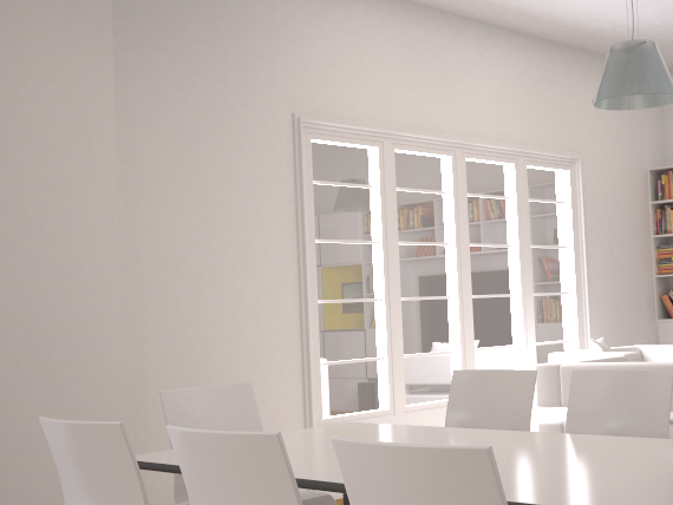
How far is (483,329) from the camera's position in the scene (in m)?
8.13

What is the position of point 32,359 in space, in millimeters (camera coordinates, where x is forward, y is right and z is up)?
(5311, -1495, -528)

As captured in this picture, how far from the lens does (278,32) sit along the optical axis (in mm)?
6816

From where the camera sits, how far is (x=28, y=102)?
540 cm

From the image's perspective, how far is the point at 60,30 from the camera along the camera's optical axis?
5.55 meters

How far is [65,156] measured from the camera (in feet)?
18.1

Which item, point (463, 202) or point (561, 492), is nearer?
point (561, 492)

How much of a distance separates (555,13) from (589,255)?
2223 millimetres

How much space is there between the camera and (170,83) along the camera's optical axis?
20.4ft

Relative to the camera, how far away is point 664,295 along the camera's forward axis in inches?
390

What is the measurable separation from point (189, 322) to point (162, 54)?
1.57 metres

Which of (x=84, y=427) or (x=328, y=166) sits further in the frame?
(x=328, y=166)

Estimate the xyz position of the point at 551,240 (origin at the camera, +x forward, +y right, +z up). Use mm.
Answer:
(8856, 1845, 106)

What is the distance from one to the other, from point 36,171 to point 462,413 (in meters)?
2.46

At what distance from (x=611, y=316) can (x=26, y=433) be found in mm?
5709

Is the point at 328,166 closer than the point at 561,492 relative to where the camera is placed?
No

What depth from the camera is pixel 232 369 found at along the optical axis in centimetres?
637

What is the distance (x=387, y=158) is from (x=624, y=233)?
3.19 metres

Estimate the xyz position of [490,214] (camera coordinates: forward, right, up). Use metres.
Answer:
(8.29, 1.23, 0.31)

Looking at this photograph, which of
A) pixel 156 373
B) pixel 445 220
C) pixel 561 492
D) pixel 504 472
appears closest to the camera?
pixel 561 492

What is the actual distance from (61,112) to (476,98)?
3.70m

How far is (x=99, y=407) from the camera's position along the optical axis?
5544mm

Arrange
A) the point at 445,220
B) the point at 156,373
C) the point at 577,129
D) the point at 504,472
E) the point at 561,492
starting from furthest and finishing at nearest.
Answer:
the point at 577,129, the point at 445,220, the point at 156,373, the point at 504,472, the point at 561,492
